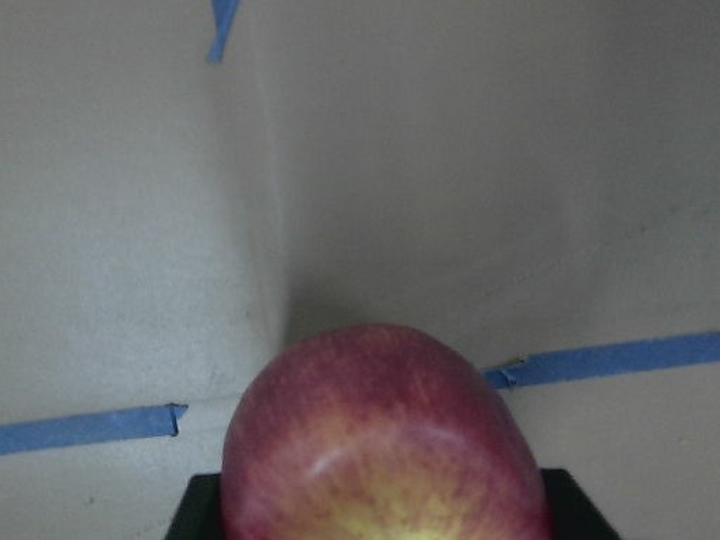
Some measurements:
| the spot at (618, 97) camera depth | 17.6 cm |
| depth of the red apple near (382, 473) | 12.8 cm |
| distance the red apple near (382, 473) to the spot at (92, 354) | 10.5 cm |
